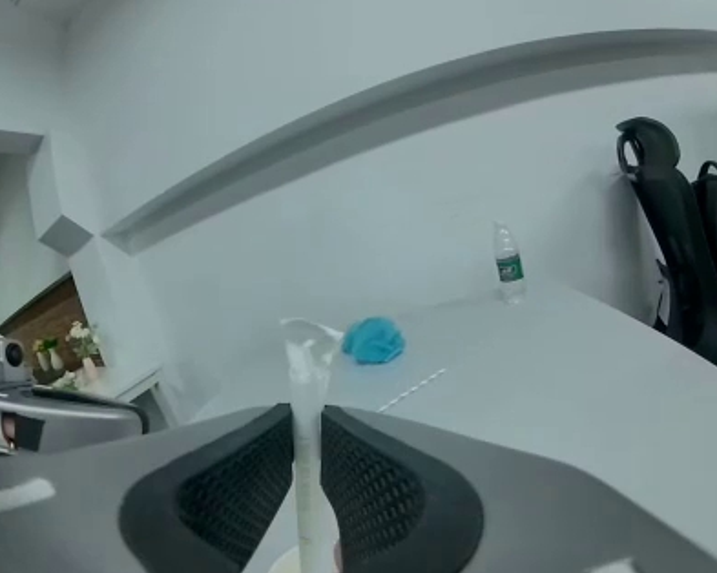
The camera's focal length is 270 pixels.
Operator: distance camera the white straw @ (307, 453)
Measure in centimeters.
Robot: 10.7 centimeters.
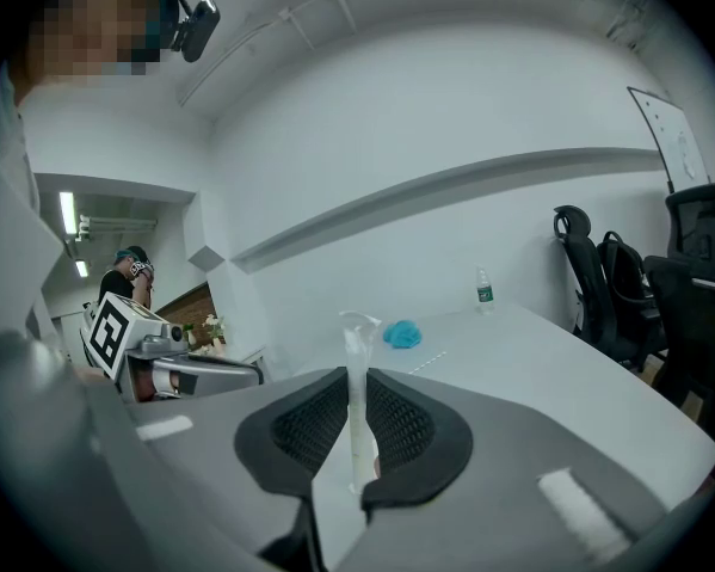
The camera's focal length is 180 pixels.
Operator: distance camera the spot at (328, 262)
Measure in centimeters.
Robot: 119.2 centimeters.
